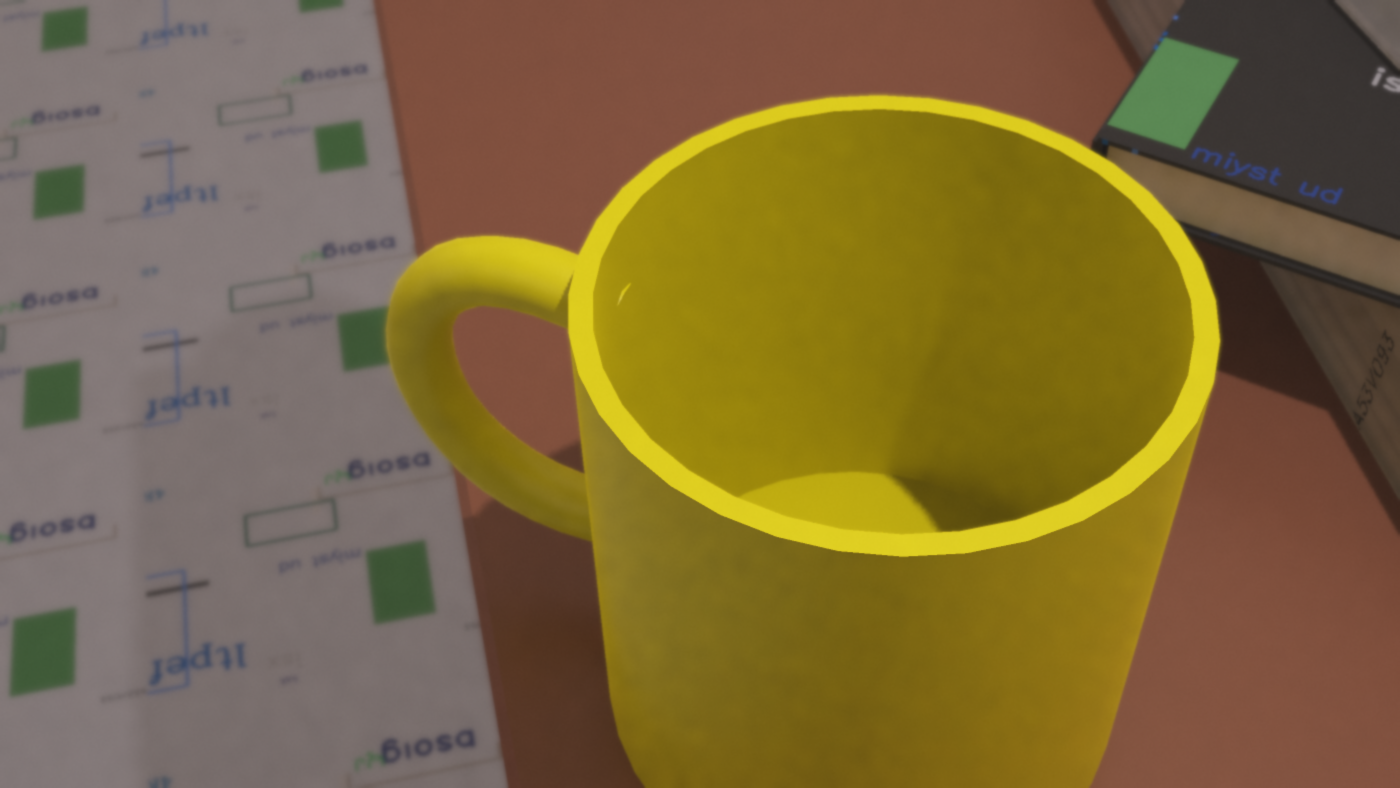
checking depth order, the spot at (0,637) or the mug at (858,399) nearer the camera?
the mug at (858,399)

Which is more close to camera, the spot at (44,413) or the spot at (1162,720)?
the spot at (1162,720)

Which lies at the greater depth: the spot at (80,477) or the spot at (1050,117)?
the spot at (80,477)

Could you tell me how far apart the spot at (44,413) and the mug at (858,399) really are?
1.3 meters

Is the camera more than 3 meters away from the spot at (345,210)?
no

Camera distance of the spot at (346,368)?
1.5 meters

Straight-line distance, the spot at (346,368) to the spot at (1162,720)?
1.3 meters

